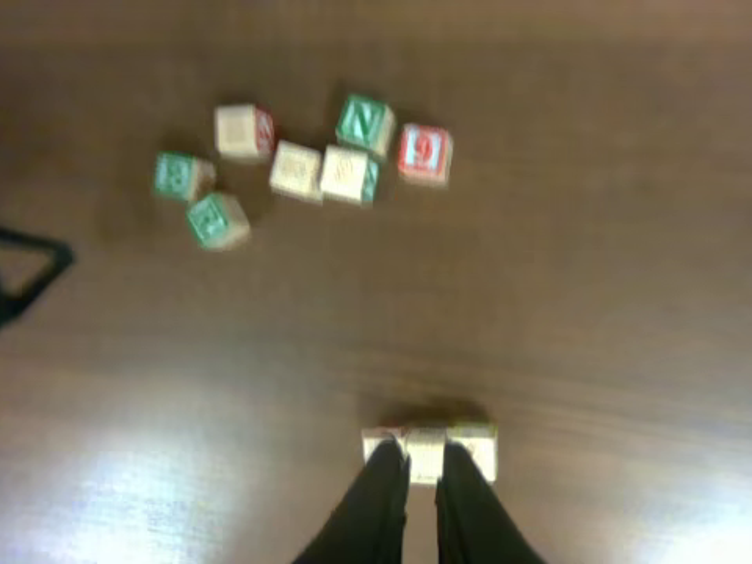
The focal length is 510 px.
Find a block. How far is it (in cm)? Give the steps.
Location: (365, 130)
Opposite edges: (340, 117), (392, 134)
Apparent size = √((392 − 340)² + (134 − 117)²) = 55 px
Physical size ≈ 3.8 cm
Depth = focal length × physical size / apparent size = 510 × 3.8 / 55 = 35.2 cm
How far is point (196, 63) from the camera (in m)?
0.408
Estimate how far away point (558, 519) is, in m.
0.369
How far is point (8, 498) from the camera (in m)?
0.461
